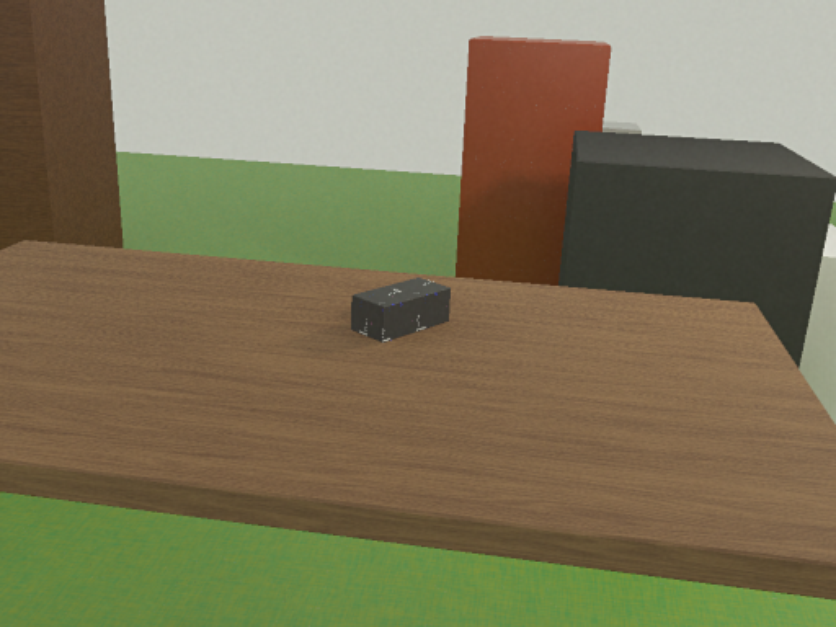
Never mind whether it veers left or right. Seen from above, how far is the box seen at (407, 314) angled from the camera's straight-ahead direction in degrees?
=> 43
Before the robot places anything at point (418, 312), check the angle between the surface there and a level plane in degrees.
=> 90
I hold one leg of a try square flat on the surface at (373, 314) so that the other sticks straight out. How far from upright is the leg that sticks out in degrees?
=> 89
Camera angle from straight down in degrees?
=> 70
